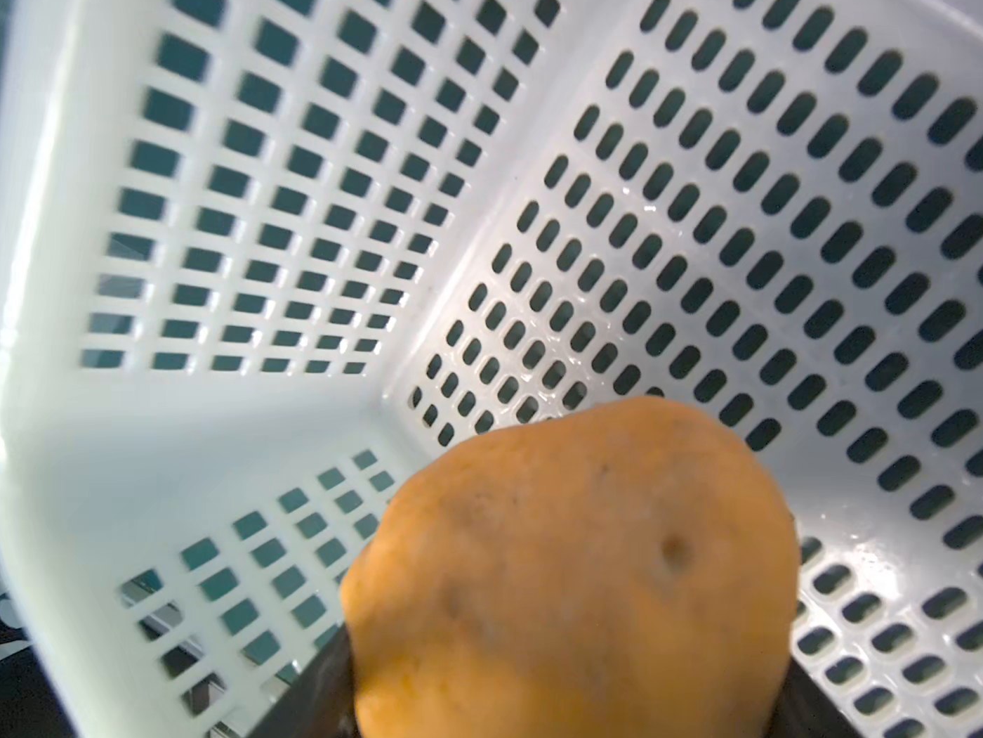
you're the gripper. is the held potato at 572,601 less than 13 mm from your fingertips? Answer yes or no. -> no
